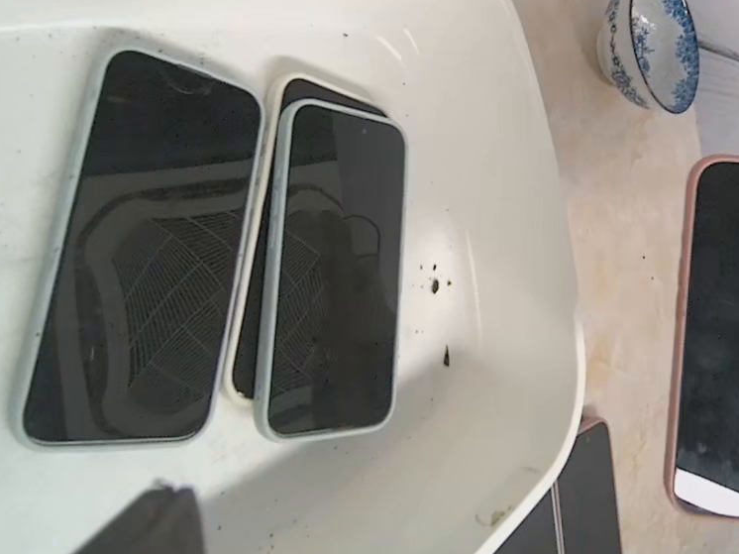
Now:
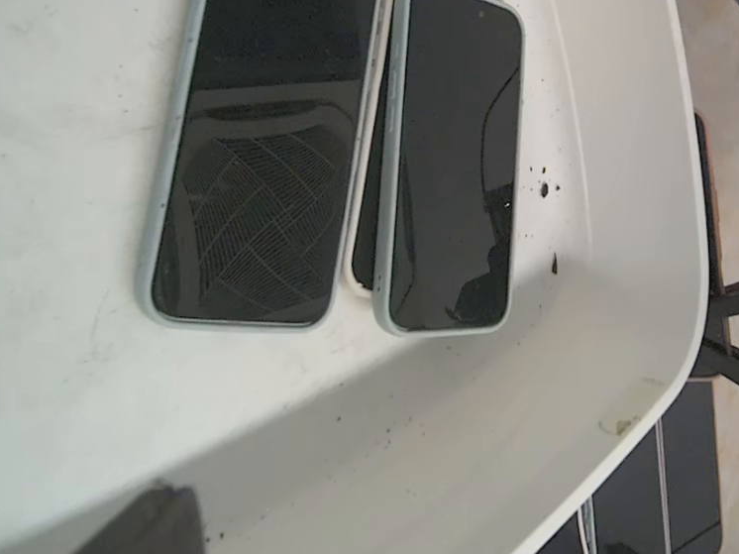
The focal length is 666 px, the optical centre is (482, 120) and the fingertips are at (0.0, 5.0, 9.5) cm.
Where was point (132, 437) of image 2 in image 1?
out of view
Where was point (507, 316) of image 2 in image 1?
[391, 414]
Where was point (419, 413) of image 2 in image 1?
[304, 515]
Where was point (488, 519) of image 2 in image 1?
out of view
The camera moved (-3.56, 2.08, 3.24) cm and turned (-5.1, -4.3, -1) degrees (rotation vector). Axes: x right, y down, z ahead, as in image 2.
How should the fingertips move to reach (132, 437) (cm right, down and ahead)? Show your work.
Match in image 1: out of view, so can't triangulate
Depth ~ 22.4 cm
Right of the camera ~ -11.8 cm
Down from the camera ~ 10.0 cm
Offset = (right, down, depth) - fingertips = (-11.8, 10.0, 22.4) - (0.0, 5.0, 9.5) = (-11.8, 5.0, 12.9) cm
Between the fingers? no
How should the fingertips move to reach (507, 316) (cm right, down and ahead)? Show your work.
Match in image 1: (391, 414)
Lens distortion: small
Corrected for the turn = (391, 414) rotated by (5.1, 4.3, 1) degrees = (439, 343)
Disparity in x = 439 - 507 = -68 px
Pixels from centre = 439 - 482 = -43 px
Depth = (focal length * move right - pixels from centre * move ahead) / disparity = (666 * (-3.56) - (-43) * 3.24) / (-68) = (-2370.96 - (-139.32)) / (-68) = -2231.64 / (-68) = 32.8 cm
Right of the camera ~ 1.2 cm
Down from the camera ~ 9.0 cm
Offset = (right, down, depth) - fingertips = (1.2, 9.0, 32.8) - (0.0, 5.0, 9.5) = (1.2, 4.0, 23.3) cm
Between the fingers? no
